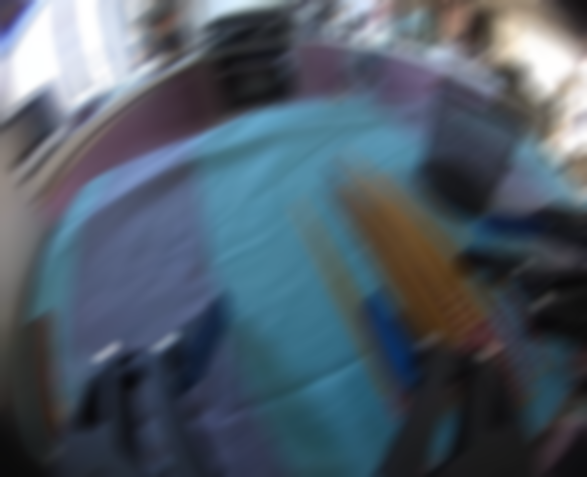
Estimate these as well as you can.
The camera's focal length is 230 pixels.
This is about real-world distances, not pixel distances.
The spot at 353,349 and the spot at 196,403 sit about 8.7 cm from each other.
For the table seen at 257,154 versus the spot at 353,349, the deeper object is the table seen at 257,154.
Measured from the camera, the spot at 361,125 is 22.7 cm away.
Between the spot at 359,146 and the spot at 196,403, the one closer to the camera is the spot at 196,403.
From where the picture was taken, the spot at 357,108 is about 25.1 cm away.
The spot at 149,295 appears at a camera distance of 12.5 cm.
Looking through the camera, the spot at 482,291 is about 10.7 cm away.
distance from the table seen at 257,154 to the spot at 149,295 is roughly 15.2 cm
